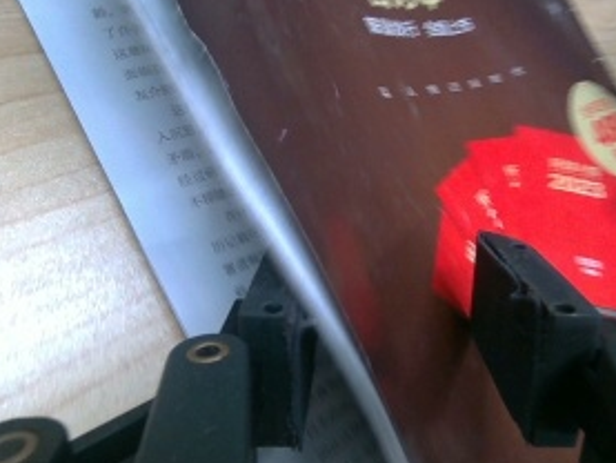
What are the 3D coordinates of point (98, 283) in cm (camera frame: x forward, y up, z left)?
(10.8, -1.1, 4.5)

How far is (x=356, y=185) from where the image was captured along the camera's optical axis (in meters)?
0.107

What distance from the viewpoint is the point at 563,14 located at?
0.663 feet

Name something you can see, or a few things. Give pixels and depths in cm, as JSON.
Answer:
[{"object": "printed white page", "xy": [163, 188], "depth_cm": 12.0}]

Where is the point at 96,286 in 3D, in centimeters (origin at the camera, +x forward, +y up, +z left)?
(10.8, -1.2, 4.6)

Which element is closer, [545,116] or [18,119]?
[18,119]

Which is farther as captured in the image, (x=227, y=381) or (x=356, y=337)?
(x=356, y=337)

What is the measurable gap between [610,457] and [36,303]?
0.106 m

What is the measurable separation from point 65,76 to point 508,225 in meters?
0.121

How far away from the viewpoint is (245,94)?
0.102 meters

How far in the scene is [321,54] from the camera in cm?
12.2

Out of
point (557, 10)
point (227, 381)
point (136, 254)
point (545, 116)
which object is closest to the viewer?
point (227, 381)

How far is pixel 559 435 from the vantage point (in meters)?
0.072

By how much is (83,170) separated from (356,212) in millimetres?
64

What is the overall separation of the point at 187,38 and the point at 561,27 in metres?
0.168

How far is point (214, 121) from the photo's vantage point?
0.098 metres

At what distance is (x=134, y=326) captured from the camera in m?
0.108

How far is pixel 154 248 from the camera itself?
11.5cm
